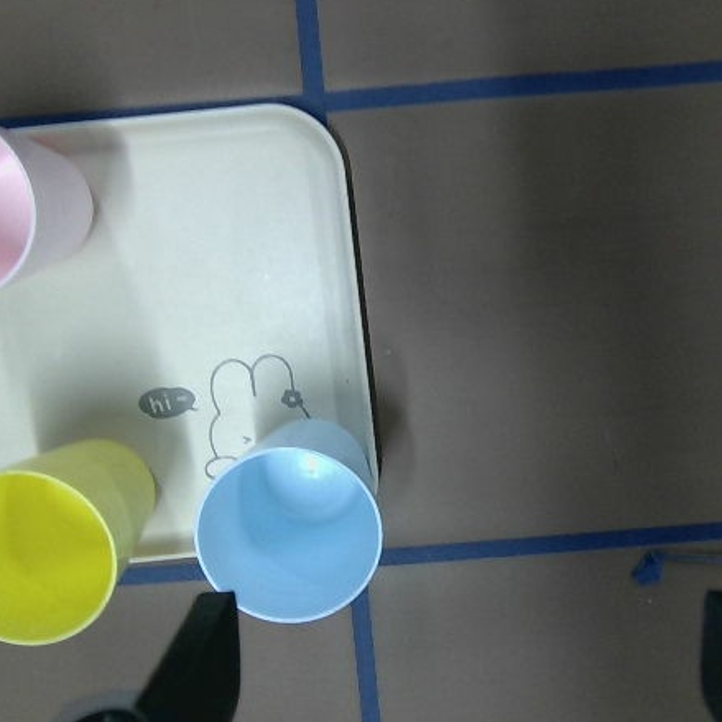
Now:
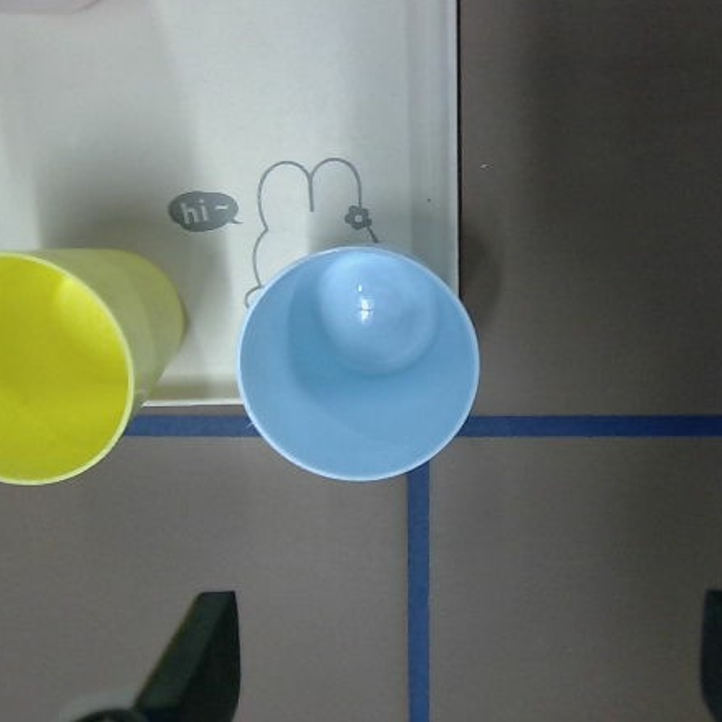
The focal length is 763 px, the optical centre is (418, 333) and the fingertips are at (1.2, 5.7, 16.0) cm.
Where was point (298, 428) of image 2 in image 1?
[251, 582]
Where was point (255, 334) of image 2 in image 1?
[211, 512]
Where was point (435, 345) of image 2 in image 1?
[360, 497]
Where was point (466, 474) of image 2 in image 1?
[399, 596]
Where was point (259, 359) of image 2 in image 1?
[215, 529]
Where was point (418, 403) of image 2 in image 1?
[346, 550]
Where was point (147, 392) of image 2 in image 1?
[129, 553]
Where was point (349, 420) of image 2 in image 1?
[293, 567]
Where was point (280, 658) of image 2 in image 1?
out of view
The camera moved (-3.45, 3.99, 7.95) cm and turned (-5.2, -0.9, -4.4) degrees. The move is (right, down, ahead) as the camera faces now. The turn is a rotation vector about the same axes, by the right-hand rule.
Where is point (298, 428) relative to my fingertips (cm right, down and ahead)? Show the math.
Same point in image 1: (251, 582)
Lens distortion: small
Corrected for the turn = (251, 582) rotated by (5.2, 0.9, 4.4) degrees = (252, 494)
Parallax in y = 494 - 428 = 66 px
Pixels from centre = 494 - 333 = 161 px
Depth = (focal length * move down - pixels from centre * move ahead) / parallax = (763 * 3.99 - 161 * 7.95) / 66 = (3044.37 - 1279.95) / 66 = 1764.42 / 66 = 26.7 cm
Right of the camera = (x - centre x) * depth / focal length = (298 - 418) * 26.7 / 763 = -4.2 cm
Down from the camera = (y - centre y) * depth / focal length = (428 - 333) * 26.7 / 763 = 3.3 cm
From the fingertips = (right, down, depth) - fingertips = (-4.2, 3.3, 26.7) - (1.2, 5.7, 16.0) = (-5.4, -2.4, 10.7) cm
Would the fingertips close on that exact spot? no
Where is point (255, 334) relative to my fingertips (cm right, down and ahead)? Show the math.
Same point in image 1: (211, 512)
Lens distortion: small
Corrected for the turn = (211, 512) rotated by (5.2, 0.9, 4.4) degrees = (217, 424)
Parallax in y = 424 - 334 = 90 px
Pixels from centre = 424 - 333 = 91 px
Depth = (focal length * move down - pixels from centre * move ahead) / parallax = (763 * 3.99 - 91 * 7.95) / 90 = (3044.37 - 723.45) / 90 = 2320.92 / 90 = 25.8 cm
Right of the camera = (x - centre x) * depth / focal length = (255 - 418) * 25.8 / 763 = -5.5 cm
Down from the camera = (y - centre y) * depth / focal length = (334 - 333) * 25.8 / 763 = 0.0 cm
From the fingertips = (right, down, depth) - fingertips = (-5.5, 0.0, 25.8) - (1.2, 5.7, 16.0) = (-6.7, -5.7, 9.8) cm
Would the fingertips close on that exact spot? no
